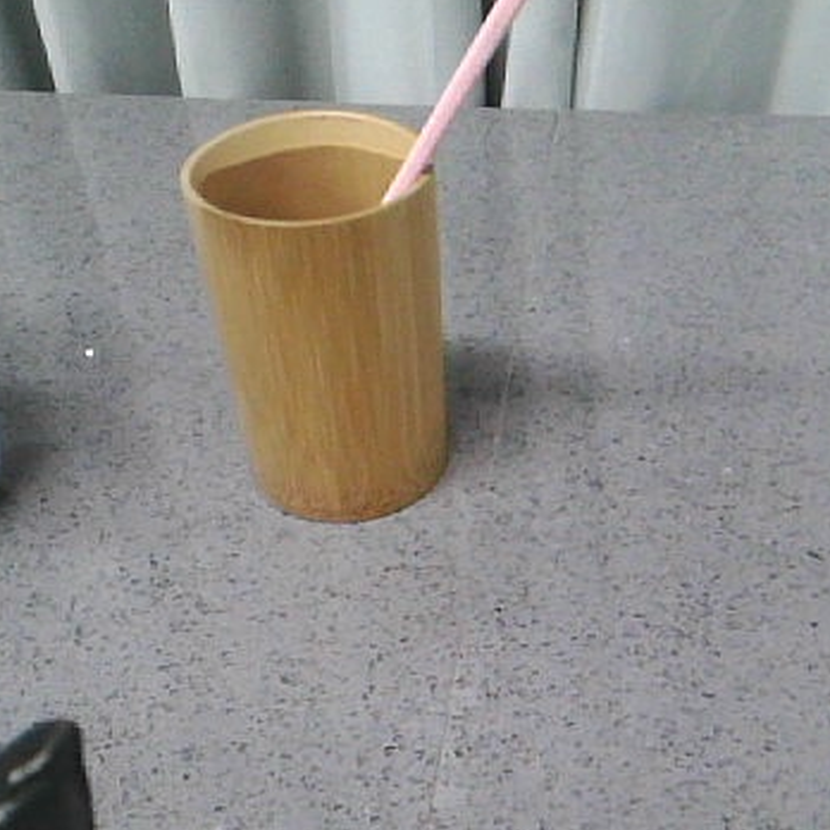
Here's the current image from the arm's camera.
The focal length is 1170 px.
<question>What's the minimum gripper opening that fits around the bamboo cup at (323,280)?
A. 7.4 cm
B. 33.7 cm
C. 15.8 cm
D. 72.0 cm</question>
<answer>A</answer>
